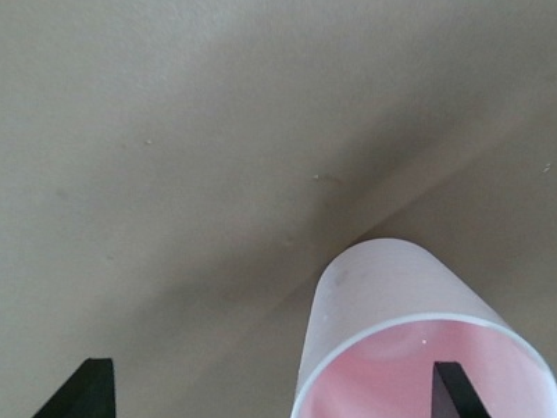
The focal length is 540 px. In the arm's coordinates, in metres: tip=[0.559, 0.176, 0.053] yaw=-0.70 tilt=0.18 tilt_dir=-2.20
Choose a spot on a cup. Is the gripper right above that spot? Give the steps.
Cup: at (393, 313)
Spot straight below the gripper: (282, 280)
Error right in the image: about 0.034 m
Error up in the image: about 0.027 m, after correcting for the viewing angle (in raw pixels, the point is below the landing spot)
Image right, in the arm's axes = (cos(yaw), sin(yaw)) = (cos(-0.70), sin(-0.70)) = (0.765, -0.644)
Image up, in the arm's axes = (-sin(yaw), cos(yaw)) = (0.644, 0.765)
Move = error right * image right + error up * image up = 0.034 * (0.765, -0.644) + 0.027 * (0.644, 0.765) = (0.043, -0.001) m
New position = tip + move = (0.559, 0.176) + (0.043, -0.001) = (0.602, 0.175) m
Distance to move = sqrt(0.043^2 + (-0.001)^2) = 0.043 m
Lined up (within 0.02 m)? 0.043 >= 0.02, so no
